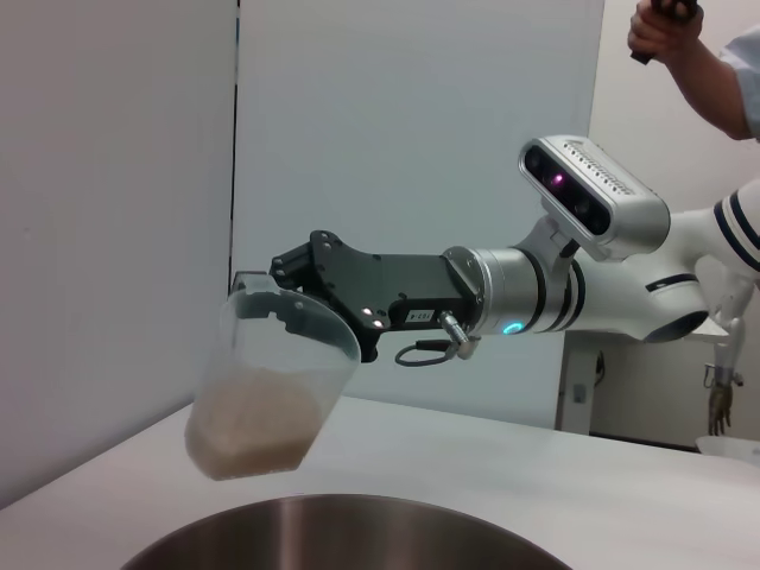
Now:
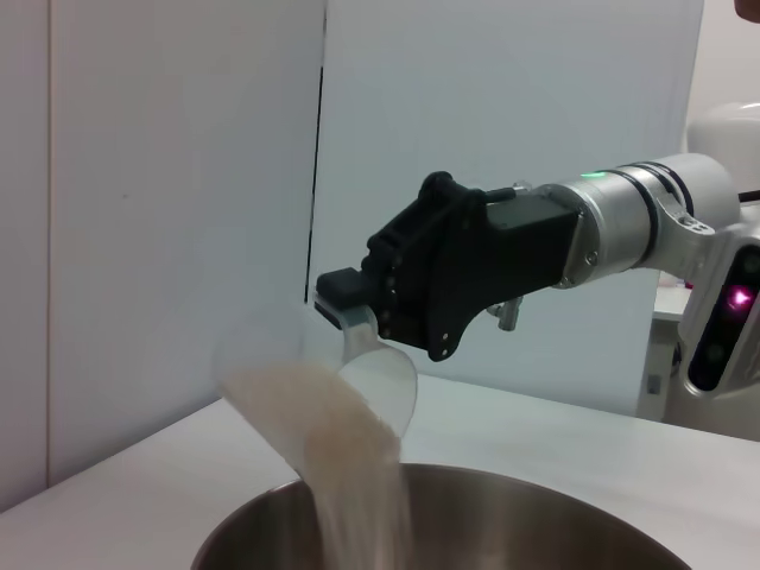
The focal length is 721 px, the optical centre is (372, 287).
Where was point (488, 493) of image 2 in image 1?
[393, 516]
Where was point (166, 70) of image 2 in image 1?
[68, 97]
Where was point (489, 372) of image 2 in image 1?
[412, 390]
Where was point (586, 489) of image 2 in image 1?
[501, 504]
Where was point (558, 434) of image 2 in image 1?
[477, 449]
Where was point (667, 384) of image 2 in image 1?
[592, 393]
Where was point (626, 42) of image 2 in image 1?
[530, 67]
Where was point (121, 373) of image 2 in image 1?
[25, 408]
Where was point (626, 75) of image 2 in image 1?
[531, 99]
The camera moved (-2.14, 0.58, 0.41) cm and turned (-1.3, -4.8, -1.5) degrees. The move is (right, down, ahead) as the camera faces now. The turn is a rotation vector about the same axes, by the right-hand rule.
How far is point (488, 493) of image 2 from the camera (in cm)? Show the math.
In image 1: (393, 516)
Lens distortion: small
Corrected for the turn = (393, 516) rotated by (1.3, 4.8, 1.5) degrees = (448, 501)
Parallax in x = 448 - 488 = -40 px
Pixels from centre = 448 - 372 = 76 px
Depth = (focal length · move right - pixels from centre · move ahead) / parallax = (721 · (-2.14) - 76 · 0.41) / (-40) = (-1542.94 - 31.16) / (-40) = -1574.1 / (-40) = 39.4 cm
